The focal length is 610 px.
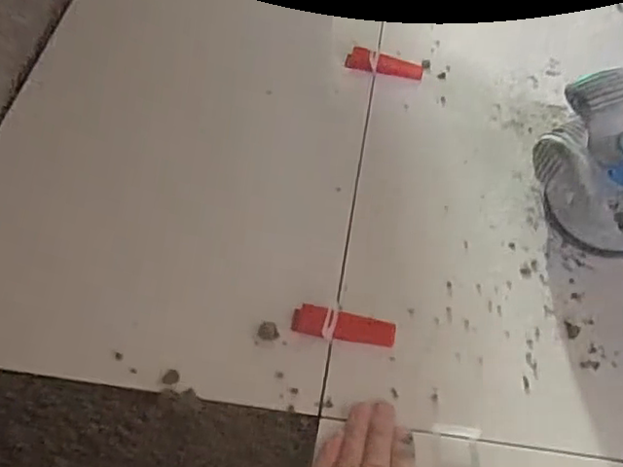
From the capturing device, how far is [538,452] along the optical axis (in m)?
0.455

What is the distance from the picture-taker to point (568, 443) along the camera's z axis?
18.03 inches

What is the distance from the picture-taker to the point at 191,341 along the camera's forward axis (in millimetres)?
519

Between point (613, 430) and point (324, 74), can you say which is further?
point (324, 74)

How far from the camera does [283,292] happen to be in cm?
54.4

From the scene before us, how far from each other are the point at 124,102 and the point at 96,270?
0.211 m

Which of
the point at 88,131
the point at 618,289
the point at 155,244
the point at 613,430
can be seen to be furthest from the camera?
the point at 88,131

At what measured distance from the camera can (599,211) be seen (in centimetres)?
52.0

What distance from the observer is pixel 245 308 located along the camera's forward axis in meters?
0.536

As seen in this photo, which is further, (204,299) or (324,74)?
(324,74)

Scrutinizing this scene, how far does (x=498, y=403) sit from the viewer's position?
18.86 inches

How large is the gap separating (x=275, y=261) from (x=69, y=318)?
180mm

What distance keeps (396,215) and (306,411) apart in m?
0.201

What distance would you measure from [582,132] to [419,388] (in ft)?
0.883

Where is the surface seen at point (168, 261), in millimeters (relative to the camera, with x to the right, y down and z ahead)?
(-129, 25, 567)

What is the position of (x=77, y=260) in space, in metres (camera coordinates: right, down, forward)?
(-0.209, 0.024, 0.566)

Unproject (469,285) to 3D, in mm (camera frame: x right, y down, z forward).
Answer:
(140, 46, 537)

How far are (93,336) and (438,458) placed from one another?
0.294 meters

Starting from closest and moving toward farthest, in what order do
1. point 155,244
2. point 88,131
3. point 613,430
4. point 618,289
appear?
point 613,430 → point 618,289 → point 155,244 → point 88,131

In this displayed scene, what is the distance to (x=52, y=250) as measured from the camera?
0.568 m

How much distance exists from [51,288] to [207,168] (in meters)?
0.187

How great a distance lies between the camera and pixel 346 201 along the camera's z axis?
59.5cm

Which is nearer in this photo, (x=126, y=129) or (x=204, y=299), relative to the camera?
(x=204, y=299)
